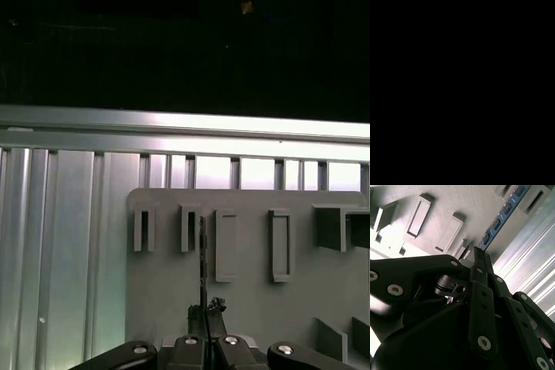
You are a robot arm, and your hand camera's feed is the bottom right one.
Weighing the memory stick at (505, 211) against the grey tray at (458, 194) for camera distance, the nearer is the memory stick.
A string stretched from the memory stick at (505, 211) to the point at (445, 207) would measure 9.6 cm.
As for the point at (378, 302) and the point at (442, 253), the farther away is the point at (442, 253).
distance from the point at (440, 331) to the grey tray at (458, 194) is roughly 19.0 cm
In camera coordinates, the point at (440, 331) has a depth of 7.2 cm.
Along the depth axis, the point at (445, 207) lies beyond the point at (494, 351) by 15.6 cm.
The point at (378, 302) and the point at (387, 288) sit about 0.8 cm from each other.
